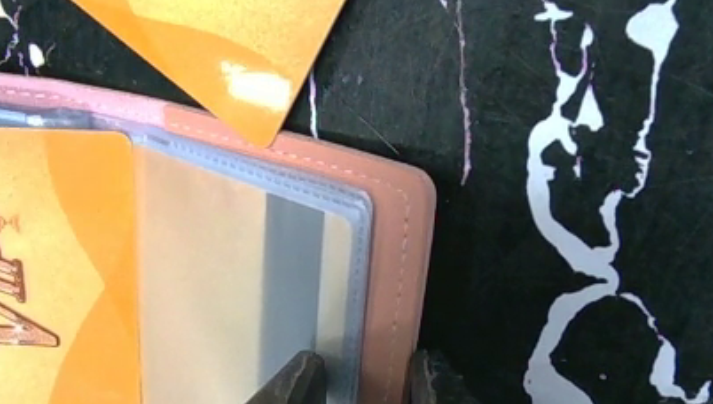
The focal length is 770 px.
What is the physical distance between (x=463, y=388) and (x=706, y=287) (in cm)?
4.4

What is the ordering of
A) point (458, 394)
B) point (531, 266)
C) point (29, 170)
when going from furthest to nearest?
point (29, 170), point (531, 266), point (458, 394)

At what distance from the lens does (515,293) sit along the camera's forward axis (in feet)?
0.45

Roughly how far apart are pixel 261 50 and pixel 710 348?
93mm

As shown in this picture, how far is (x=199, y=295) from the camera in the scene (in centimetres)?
16.2

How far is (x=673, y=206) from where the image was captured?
0.393ft

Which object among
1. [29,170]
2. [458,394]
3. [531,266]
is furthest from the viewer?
[29,170]

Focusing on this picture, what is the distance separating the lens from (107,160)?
0.16 meters

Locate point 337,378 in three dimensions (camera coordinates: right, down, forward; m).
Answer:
(-0.004, 0.035, 0.150)

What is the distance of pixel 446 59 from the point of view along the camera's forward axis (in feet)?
0.42

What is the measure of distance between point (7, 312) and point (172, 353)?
3.5cm

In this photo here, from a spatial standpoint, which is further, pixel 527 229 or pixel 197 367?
pixel 197 367

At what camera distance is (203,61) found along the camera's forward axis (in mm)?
146

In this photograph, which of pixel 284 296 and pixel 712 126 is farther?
pixel 284 296

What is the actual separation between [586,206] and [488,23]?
3.4 cm

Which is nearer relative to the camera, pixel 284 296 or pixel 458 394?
pixel 458 394

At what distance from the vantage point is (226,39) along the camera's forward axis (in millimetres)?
143

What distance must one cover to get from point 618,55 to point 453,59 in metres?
0.03

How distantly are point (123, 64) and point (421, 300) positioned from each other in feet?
0.25

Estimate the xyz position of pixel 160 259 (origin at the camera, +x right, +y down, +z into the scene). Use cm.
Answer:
(-4.1, 1.2, 16.4)

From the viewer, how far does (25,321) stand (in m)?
0.17

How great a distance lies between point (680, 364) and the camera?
0.416 ft

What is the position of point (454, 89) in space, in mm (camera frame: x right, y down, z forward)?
(17, -19, 130)
